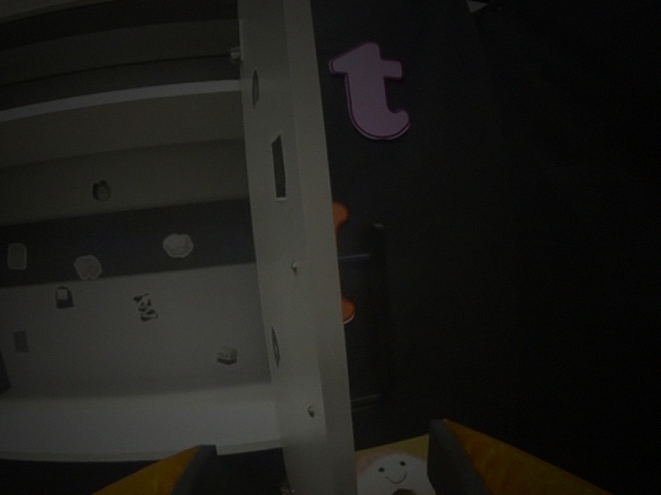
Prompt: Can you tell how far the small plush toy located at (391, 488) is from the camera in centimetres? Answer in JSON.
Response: {"estimate_cm": 71.1}

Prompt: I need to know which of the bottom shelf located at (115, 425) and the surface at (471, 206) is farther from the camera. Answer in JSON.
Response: {"estimate": "surface at (471, 206)"}

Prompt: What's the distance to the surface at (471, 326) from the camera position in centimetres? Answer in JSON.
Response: {"estimate_cm": 118.3}

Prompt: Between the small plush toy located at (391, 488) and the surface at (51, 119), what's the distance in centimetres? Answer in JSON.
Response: {"estimate_cm": 88.0}

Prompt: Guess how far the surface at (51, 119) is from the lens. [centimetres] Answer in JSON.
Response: {"estimate_cm": 45.4}

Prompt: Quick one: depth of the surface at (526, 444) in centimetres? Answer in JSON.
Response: {"estimate_cm": 122.0}

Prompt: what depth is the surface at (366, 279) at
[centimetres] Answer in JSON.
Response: {"estimate_cm": 108.0}

